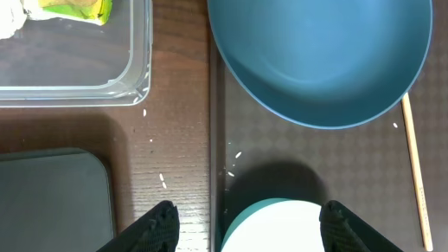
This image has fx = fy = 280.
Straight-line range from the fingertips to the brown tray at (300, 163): nineteen centimetres.
